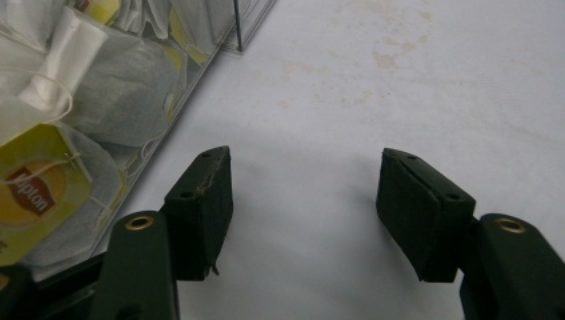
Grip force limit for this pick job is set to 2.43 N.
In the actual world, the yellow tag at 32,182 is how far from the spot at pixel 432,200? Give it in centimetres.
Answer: roughly 9.4 cm
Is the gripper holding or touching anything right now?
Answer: No, there is nothing between its fingers.
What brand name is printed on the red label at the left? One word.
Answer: Lipton
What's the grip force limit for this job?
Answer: 2.43 N
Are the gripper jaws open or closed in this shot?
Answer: The gripper is open.
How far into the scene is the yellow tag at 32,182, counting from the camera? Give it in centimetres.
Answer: roughly 6.8 cm
